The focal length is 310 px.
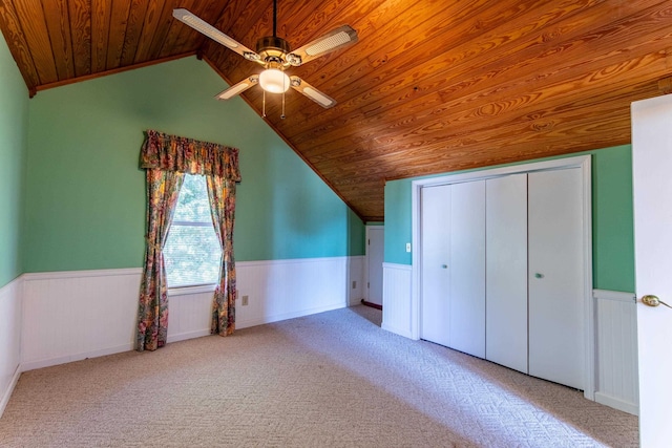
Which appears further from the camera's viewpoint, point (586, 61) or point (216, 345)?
point (216, 345)

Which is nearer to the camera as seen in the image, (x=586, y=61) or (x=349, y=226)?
(x=586, y=61)

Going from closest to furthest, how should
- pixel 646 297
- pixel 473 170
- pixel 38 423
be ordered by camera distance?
pixel 646 297
pixel 38 423
pixel 473 170

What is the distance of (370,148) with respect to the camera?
362 centimetres

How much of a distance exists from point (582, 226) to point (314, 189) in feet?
10.8

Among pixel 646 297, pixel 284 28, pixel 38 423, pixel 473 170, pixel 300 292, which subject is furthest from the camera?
pixel 300 292

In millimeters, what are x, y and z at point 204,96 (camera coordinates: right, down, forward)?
(-1570, -1526, 3705)

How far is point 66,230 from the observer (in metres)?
2.93

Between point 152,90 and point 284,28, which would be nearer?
point 284,28

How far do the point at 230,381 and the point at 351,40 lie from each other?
269 centimetres

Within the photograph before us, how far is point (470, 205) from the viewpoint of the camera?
330cm

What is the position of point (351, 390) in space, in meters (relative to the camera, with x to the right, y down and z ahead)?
(0.12, 1.35, 2.51)

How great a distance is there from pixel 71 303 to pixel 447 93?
387 cm

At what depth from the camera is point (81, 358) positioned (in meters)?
2.97

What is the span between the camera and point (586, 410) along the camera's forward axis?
2271mm

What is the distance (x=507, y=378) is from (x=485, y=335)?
0.46 metres

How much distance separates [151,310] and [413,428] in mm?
2779

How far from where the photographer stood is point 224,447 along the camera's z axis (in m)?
1.83

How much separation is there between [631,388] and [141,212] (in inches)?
178

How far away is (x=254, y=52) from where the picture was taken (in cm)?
185

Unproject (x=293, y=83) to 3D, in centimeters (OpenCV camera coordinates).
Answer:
(-28, -94, 208)

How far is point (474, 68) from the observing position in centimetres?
222

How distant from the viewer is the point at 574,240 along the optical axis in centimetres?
260
